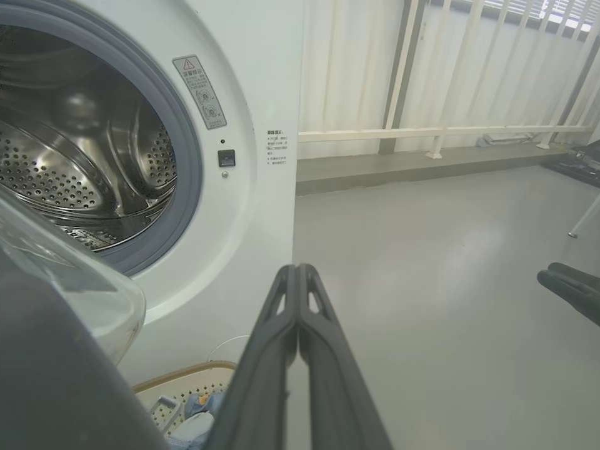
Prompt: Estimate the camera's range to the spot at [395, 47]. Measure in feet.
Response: The camera sees the spot at [395, 47] at a depth of 4.3 ft.

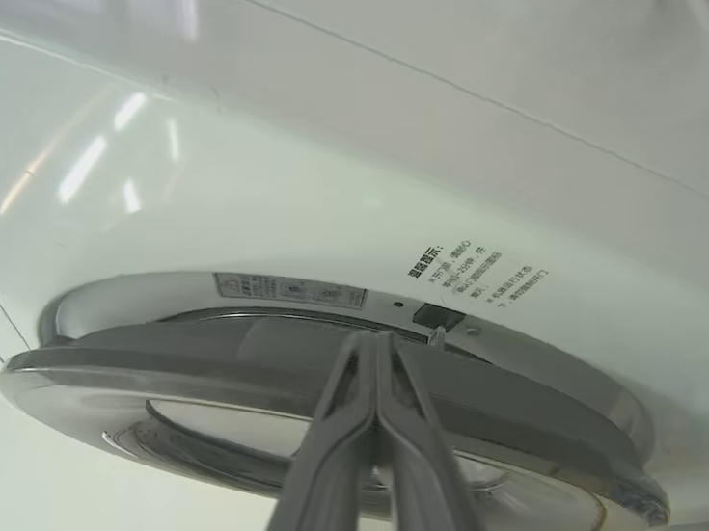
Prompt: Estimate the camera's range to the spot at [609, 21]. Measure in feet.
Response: The camera sees the spot at [609, 21] at a depth of 0.7 ft.

